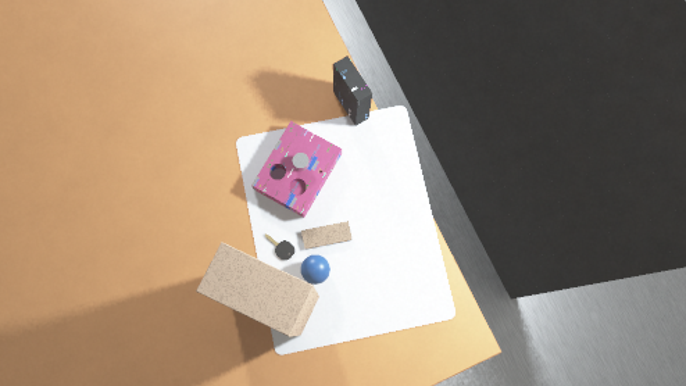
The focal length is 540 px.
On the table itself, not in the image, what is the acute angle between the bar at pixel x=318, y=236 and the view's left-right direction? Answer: About 12 degrees
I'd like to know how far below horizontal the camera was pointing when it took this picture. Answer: About 76 degrees
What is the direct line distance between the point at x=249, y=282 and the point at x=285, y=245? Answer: About 208 mm
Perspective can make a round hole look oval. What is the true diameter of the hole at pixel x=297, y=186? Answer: About 26 mm
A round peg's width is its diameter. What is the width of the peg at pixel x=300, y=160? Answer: About 24 mm
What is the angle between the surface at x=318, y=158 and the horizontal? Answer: About 0 degrees
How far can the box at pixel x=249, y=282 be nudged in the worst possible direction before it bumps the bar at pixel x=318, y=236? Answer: About 54 mm
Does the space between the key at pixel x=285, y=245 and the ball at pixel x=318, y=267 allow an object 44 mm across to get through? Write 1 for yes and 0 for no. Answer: 0
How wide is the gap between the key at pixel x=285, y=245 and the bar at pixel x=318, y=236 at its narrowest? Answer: About 15 mm
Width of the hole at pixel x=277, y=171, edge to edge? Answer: About 25 mm
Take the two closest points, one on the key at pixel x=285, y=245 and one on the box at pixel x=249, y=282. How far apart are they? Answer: About 26 mm
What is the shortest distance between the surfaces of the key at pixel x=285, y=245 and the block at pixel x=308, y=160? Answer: About 43 mm
